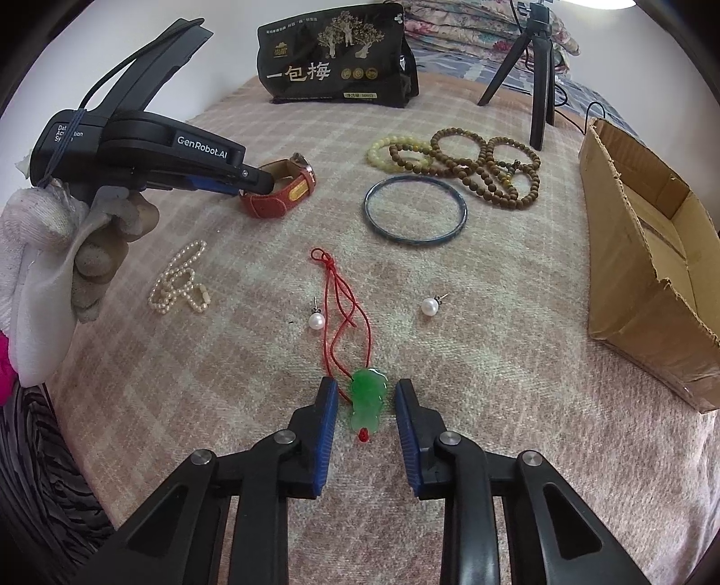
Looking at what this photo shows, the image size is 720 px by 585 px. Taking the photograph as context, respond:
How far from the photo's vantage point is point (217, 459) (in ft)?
0.222

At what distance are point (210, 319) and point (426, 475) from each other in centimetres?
14.3

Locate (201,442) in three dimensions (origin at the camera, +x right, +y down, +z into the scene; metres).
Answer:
(-0.083, 0.067, 0.115)

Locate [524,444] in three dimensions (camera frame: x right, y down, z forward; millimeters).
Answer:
(74, 60, 101)

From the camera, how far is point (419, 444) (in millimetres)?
76

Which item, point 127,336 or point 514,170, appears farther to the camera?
point 514,170

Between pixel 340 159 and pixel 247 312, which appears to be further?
pixel 340 159

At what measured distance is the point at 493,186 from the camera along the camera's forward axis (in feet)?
0.570

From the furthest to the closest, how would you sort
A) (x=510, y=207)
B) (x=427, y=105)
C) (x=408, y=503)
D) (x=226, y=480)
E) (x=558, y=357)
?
1. (x=427, y=105)
2. (x=510, y=207)
3. (x=558, y=357)
4. (x=408, y=503)
5. (x=226, y=480)

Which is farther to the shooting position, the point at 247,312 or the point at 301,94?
the point at 301,94

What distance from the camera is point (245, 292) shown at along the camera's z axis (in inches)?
6.10

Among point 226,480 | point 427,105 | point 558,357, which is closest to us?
point 226,480

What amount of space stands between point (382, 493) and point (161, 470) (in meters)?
0.124

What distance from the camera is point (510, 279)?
142 mm

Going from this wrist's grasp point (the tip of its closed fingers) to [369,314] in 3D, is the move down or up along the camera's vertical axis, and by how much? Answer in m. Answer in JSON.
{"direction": "up", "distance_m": 0.036}

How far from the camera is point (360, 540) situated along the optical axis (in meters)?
0.090

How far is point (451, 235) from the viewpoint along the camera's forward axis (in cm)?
15.8

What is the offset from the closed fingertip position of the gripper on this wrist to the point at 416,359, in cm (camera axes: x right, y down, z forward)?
(2.4, -1.5, -0.2)

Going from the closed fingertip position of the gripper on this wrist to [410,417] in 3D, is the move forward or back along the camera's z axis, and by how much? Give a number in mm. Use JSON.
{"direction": "back", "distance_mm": 40}

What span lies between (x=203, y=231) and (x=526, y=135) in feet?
1.181

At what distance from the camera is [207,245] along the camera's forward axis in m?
0.180

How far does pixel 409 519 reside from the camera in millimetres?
93

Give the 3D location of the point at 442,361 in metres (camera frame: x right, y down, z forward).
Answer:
(0.037, 0.023, 0.125)

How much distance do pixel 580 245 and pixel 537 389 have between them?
118 millimetres

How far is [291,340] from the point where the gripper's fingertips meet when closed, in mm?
44

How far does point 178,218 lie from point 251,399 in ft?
0.629

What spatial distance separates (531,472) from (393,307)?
101 mm
